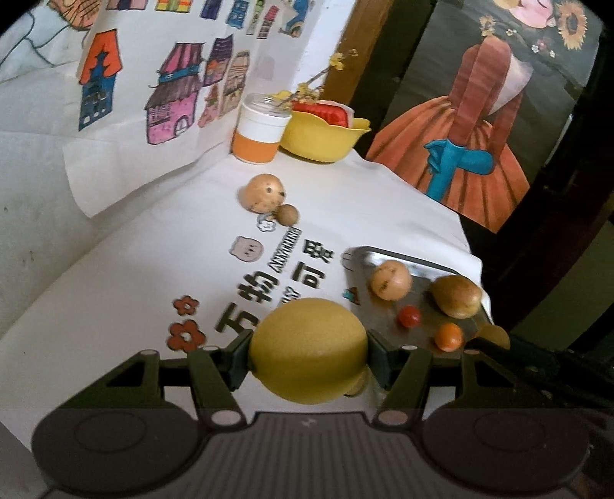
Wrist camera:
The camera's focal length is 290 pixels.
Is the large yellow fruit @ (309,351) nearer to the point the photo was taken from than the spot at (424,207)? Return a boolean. True
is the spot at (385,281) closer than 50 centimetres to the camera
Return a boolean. True
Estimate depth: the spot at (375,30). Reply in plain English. The distance between the lens and the spot at (375,30) is 47.7 centimetres.
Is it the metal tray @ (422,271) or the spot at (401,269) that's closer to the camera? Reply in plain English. The nearer to the camera, of the metal tray @ (422,271) and the spot at (401,269), is the spot at (401,269).
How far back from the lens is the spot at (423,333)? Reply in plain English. Relative to the camera, the spot at (423,333) sits at a depth of 29.6 centimetres.
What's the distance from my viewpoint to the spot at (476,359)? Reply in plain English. In camera coordinates, the spot at (476,359) has a depth of 8.5 centimetres.
